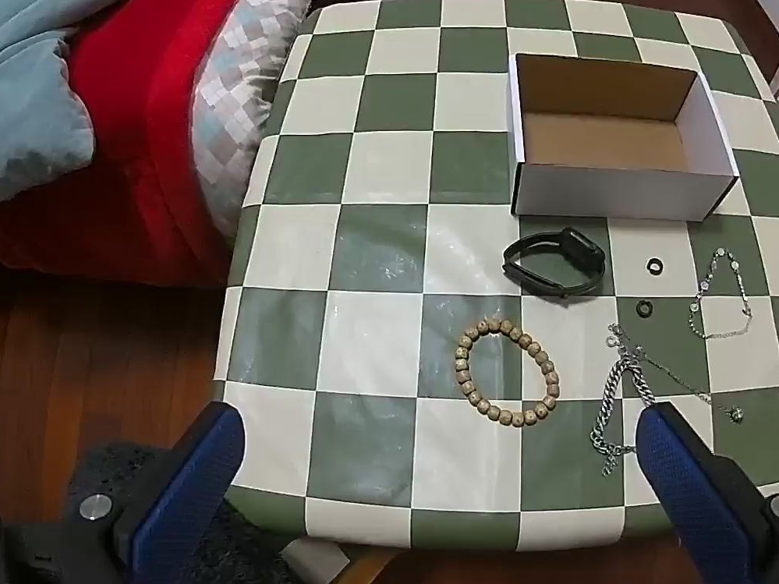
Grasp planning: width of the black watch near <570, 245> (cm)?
Around 7.8 centimeters across.
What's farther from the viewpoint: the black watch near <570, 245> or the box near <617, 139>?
The farther one is the box.
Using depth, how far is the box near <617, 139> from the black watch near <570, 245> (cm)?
They're about 14.2 centimeters apart.
